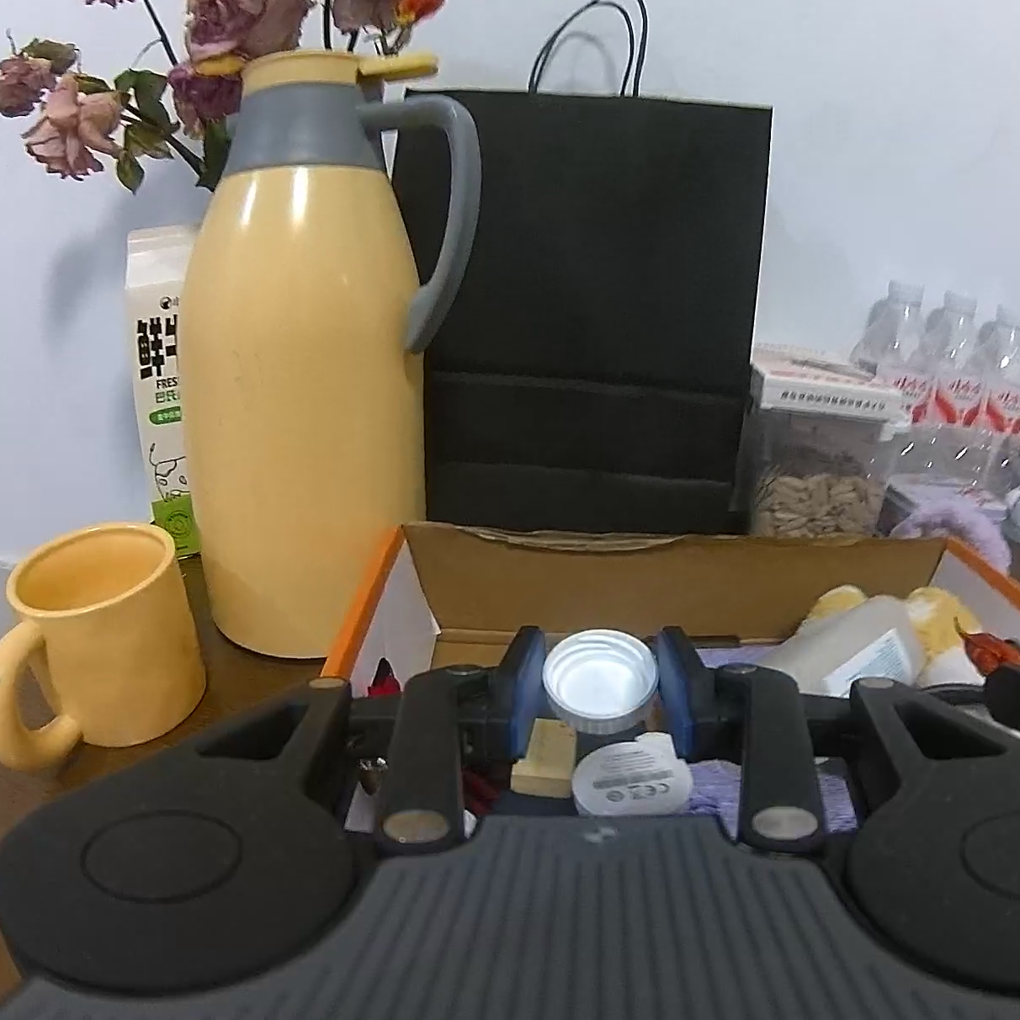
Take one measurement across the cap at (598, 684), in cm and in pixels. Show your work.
Actual span ~ 2.5 cm
Endpoints: (550, 702), (657, 664)
Span in pixels = sqrt((657 - 550)**2 + (702 - 664)**2) = 114 px
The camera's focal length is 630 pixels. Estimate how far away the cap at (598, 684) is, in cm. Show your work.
Distance from the camera = focal length * actual span / span in pixels = 630 * 2.5 / 114 = 13.8 cm
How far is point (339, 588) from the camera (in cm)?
29.4
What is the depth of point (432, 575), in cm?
31.8
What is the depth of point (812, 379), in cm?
37.6
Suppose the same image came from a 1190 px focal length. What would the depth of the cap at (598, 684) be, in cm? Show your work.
Distance from the camera = focal length * actual span / span in pixels = 1190 * 2.5 / 114 = 26.1 cm
